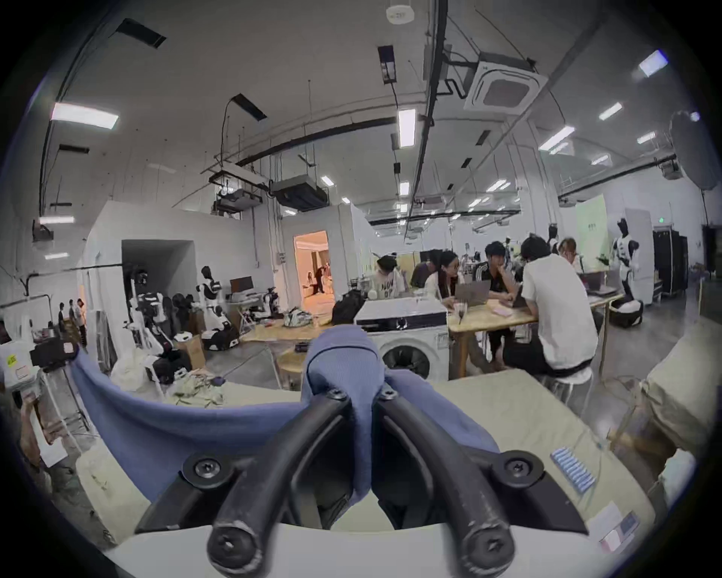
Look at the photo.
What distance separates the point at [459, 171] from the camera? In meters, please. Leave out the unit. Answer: 7.45
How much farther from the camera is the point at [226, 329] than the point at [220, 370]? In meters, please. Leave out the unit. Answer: 0.82
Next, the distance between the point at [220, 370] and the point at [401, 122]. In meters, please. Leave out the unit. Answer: 4.73
